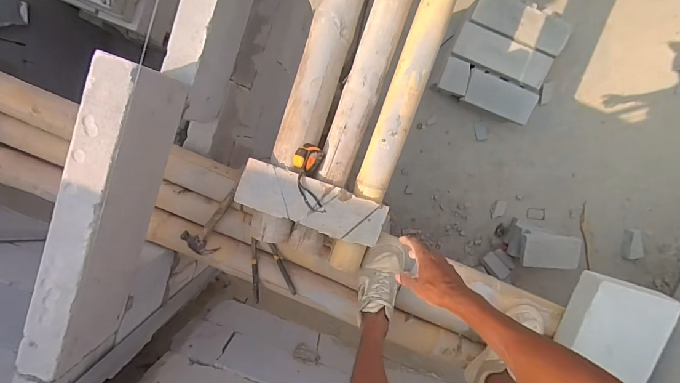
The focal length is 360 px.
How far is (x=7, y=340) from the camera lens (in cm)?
90.7

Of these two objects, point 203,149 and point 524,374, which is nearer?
point 524,374

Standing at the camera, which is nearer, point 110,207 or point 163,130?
point 110,207

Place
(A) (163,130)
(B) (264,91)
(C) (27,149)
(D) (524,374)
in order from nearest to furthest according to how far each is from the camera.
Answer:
(D) (524,374)
(A) (163,130)
(C) (27,149)
(B) (264,91)

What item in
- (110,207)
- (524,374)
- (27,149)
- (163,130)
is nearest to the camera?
(524,374)

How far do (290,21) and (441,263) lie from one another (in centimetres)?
115.9

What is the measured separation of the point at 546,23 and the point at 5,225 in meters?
2.976

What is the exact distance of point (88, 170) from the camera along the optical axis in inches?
24.00

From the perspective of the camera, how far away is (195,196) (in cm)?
98.6

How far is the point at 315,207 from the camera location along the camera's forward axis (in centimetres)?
81.0

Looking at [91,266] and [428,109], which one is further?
[428,109]

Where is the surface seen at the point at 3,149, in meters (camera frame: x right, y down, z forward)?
(-0.927, -0.116, 0.982)

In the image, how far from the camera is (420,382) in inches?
54.66

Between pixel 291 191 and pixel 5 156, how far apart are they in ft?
2.750

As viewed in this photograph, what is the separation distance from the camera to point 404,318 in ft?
3.298

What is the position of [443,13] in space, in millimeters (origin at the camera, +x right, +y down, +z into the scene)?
(222, -381, 763)

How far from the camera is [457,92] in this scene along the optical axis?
2460 millimetres

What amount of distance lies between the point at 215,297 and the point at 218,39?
1043 millimetres

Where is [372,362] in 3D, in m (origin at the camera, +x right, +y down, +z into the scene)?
(0.064, 0.333, 0.693)

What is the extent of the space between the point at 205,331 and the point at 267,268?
47.4 centimetres

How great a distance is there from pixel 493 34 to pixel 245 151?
1864 mm

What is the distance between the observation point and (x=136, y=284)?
2.859ft

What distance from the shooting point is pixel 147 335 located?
1031 mm
